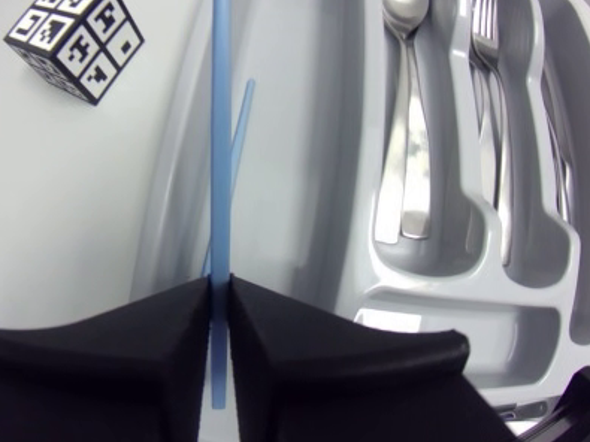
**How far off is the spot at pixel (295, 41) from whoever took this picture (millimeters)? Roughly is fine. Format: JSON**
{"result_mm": 201}

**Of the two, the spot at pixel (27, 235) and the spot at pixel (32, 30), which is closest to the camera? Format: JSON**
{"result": "spot at pixel (32, 30)"}

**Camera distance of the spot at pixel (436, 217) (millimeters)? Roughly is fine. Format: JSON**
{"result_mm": 182}

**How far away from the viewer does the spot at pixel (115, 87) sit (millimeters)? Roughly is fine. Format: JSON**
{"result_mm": 190}

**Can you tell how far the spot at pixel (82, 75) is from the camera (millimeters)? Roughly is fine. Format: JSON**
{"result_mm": 161}

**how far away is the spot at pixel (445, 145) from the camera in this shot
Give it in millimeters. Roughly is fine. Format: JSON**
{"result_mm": 182}

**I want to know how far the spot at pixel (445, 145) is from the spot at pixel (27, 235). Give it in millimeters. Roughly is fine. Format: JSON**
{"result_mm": 267}

